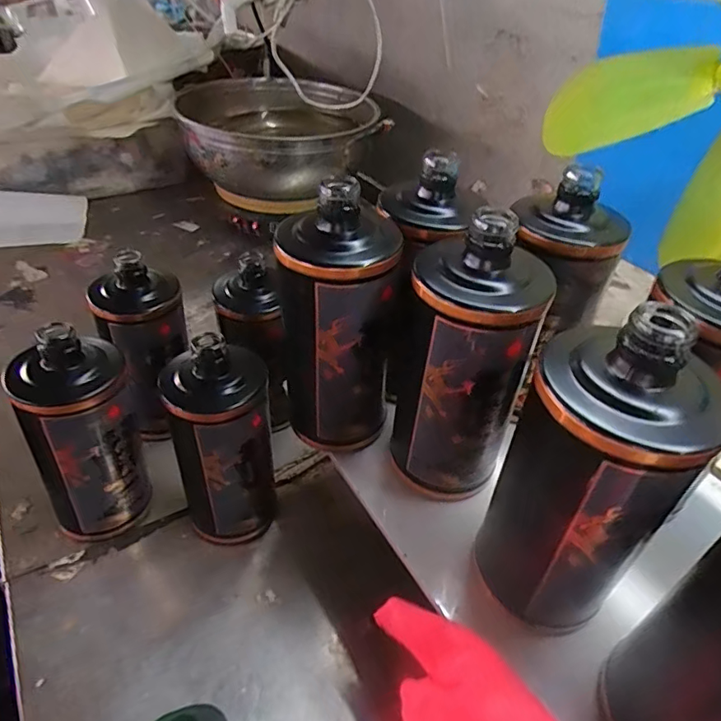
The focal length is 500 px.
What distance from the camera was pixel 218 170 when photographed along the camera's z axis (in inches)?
29.90

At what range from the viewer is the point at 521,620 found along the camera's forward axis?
29.9 centimetres

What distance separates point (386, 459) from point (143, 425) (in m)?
0.287

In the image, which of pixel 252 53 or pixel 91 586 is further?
pixel 252 53

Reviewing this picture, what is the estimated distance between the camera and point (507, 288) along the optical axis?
26.9cm

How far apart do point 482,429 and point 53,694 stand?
0.356m

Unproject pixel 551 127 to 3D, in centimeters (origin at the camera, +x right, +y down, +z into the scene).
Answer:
(16.6, -20.2, 43.5)

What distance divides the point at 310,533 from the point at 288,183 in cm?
54.1

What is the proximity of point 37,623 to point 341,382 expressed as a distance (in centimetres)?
31.0

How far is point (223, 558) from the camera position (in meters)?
0.445

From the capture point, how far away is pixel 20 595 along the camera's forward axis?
16.11 inches

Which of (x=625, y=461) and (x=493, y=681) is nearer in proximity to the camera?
(x=625, y=461)

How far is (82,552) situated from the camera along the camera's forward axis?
1.431 ft

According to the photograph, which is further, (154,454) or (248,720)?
(154,454)

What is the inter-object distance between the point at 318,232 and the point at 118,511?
1.010 feet

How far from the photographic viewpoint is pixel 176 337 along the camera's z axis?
0.474 meters

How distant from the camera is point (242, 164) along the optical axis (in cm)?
75.1

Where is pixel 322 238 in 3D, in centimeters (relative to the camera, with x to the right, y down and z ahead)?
(-2.3, -7.5, 30.6)

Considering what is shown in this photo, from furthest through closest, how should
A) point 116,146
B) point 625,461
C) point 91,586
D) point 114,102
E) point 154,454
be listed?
1. point 116,146
2. point 114,102
3. point 154,454
4. point 91,586
5. point 625,461

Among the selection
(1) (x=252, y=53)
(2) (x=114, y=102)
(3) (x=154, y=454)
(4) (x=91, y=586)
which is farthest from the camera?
(1) (x=252, y=53)

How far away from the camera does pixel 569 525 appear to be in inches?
9.07

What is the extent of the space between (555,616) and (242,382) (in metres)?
0.255

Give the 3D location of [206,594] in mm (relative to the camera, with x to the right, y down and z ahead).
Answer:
(-128, 195, 417)
